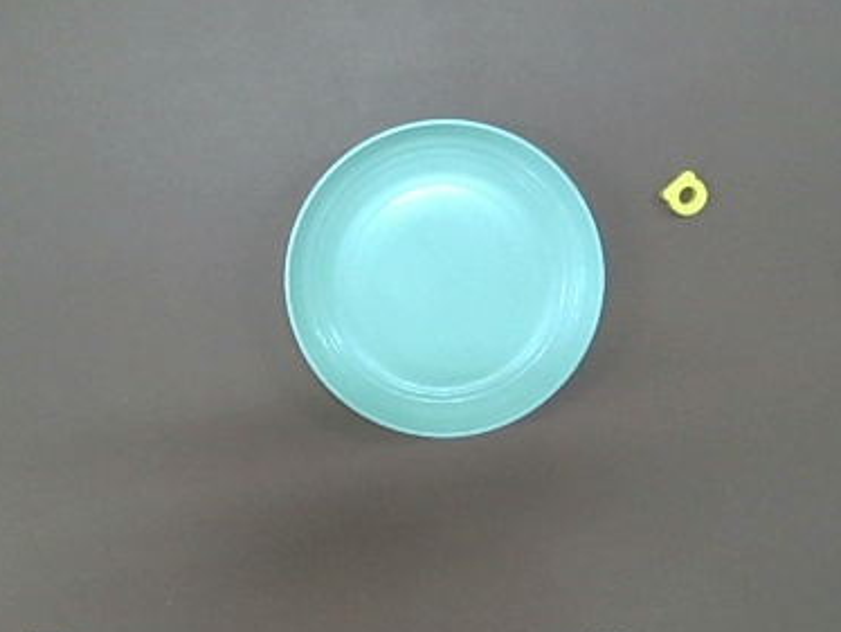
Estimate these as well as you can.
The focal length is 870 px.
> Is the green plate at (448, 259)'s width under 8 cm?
No.
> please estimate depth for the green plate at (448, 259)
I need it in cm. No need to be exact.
56 cm.
